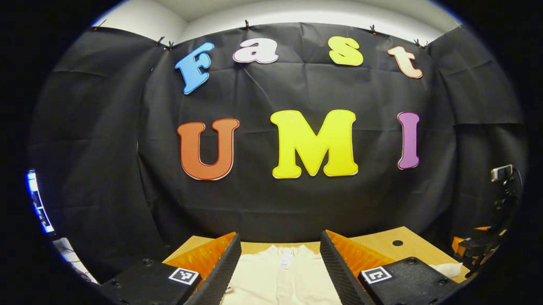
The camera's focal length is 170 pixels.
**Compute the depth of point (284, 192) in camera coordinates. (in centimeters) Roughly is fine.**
65 cm

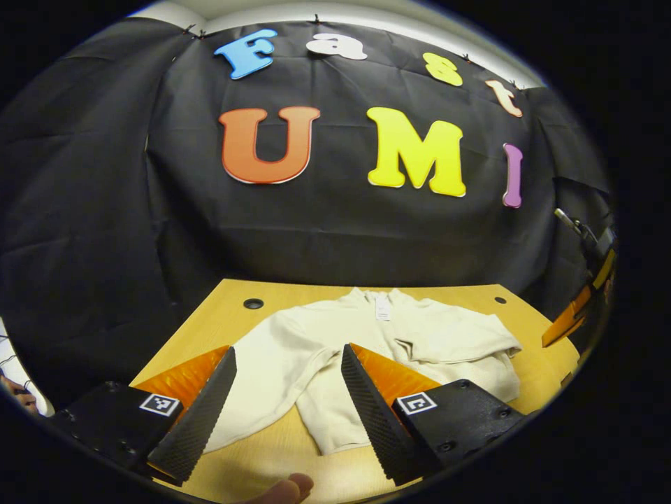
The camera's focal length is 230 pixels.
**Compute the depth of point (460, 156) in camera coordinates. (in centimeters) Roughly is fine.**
59 cm

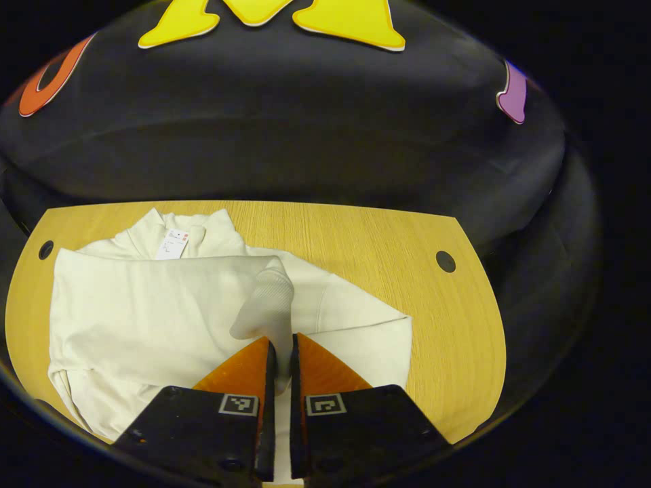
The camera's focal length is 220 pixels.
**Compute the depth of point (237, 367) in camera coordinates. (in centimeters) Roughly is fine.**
9 cm

